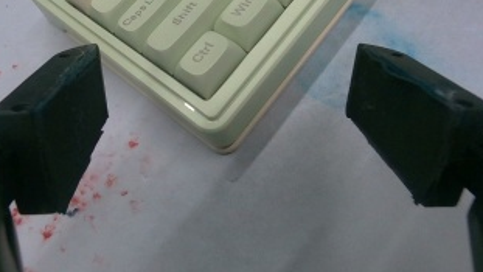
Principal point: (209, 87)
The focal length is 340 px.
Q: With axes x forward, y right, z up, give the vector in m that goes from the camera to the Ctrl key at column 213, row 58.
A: 0.118, 0.001, 0.010
